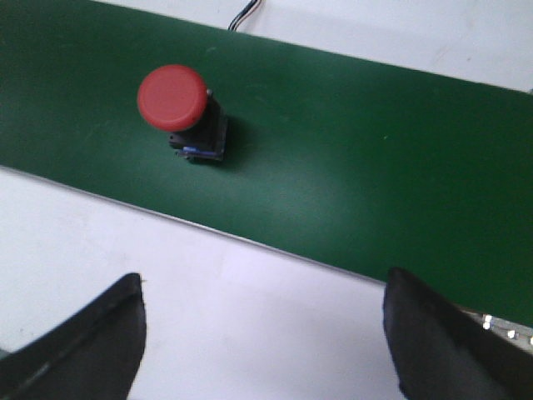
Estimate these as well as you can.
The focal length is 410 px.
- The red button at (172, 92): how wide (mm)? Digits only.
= 36
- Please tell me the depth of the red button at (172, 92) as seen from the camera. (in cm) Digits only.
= 21
